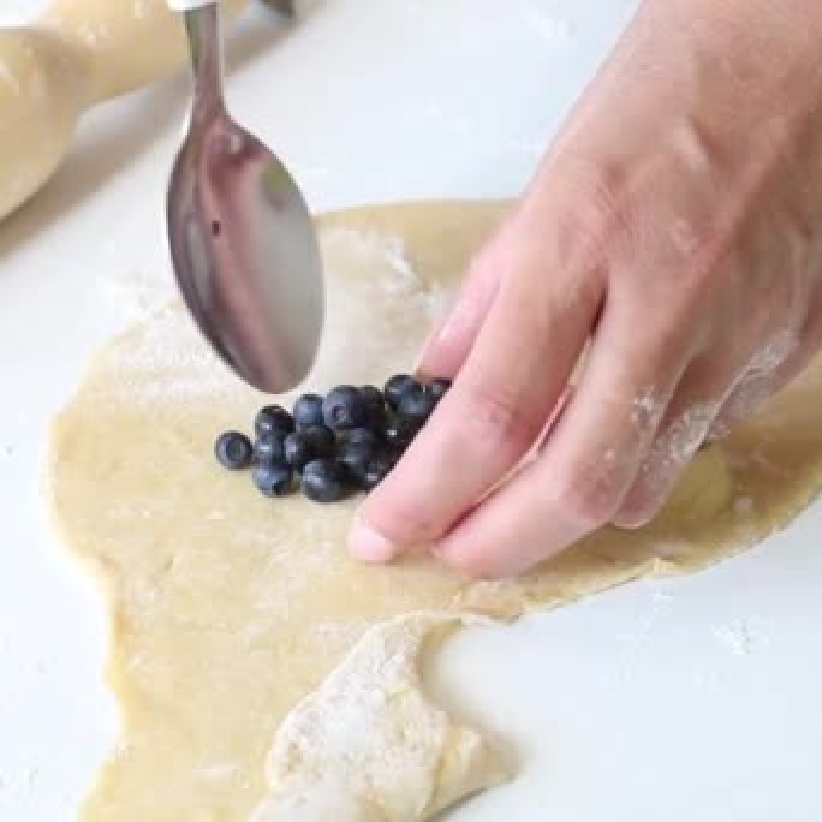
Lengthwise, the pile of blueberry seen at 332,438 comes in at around 52 mm.
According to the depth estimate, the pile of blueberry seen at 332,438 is 599 mm from the camera.
